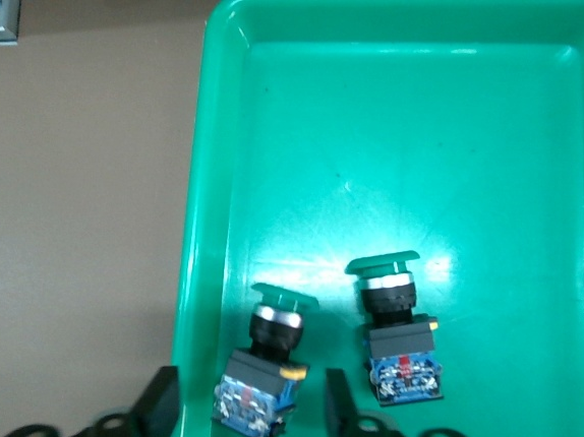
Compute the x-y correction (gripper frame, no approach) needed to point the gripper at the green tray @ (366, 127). Aligning the claw with the green tray @ (366, 127) in the end effector's frame takes 0.066 m to the right and 0.124 m up.
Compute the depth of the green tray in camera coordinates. The green tray sits 0.248 m from the camera.
